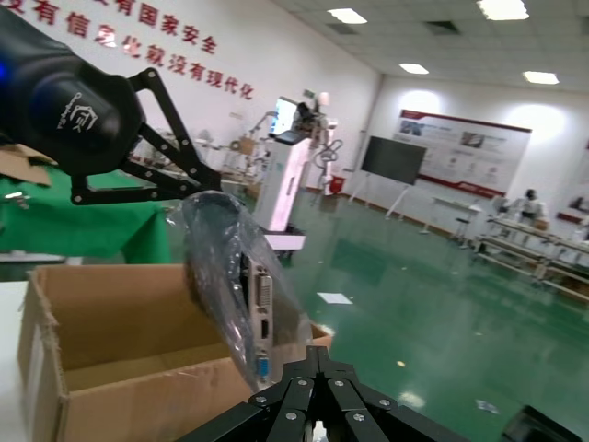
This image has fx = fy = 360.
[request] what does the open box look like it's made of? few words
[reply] Brown corrugated cardboard
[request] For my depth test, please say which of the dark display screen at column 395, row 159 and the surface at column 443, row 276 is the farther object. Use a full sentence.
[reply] Between the surface at column 443, row 276 and the dark display screen at column 395, row 159, the one that lies farther from the camera is the dark display screen at column 395, row 159.
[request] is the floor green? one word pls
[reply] Yes
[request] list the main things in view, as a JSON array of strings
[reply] ["black robot gripper", "open box", "bagged item with metal bracket and ports", "green cloth", "white robot or machine", "dark screen on a stand", "wall poster", "red wall lettering", "ceiling lights", "workbenches"]
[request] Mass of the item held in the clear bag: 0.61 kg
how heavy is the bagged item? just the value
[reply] 0.61 kg
